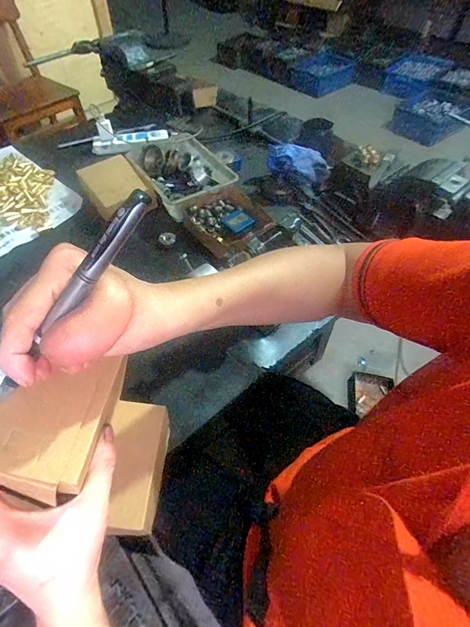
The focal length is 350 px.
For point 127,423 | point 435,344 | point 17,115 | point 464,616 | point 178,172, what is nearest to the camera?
point 464,616

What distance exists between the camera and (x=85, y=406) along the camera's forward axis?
23.8cm

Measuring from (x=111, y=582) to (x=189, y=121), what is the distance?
3.680 feet

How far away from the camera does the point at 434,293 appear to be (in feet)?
0.941

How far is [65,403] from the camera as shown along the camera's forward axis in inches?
9.14

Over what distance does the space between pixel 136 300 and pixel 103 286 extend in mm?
21

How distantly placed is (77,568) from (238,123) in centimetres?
111.2

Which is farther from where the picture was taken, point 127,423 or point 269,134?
point 269,134

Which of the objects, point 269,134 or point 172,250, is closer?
point 172,250

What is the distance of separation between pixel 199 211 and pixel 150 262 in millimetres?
151

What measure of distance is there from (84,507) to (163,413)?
150mm

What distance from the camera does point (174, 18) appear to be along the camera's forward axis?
1.695 m

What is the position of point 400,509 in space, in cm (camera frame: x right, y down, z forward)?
(9.6, 11.4, 22.1)

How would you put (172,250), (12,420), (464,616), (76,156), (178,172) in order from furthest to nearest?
1. (76,156)
2. (178,172)
3. (172,250)
4. (12,420)
5. (464,616)

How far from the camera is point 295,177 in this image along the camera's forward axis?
81.3 cm

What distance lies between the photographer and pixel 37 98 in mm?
1572

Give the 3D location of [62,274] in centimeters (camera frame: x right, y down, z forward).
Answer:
(-9.5, -2.2, 18.8)

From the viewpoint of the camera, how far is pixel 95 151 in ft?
3.109

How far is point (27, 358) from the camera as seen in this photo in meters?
0.192

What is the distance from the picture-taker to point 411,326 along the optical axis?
0.309 meters

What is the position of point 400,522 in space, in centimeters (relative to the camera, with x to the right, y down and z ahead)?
(9.4, 11.8, 21.6)

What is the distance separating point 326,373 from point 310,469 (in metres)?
0.891

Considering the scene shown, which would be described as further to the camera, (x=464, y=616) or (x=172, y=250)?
(x=172, y=250)
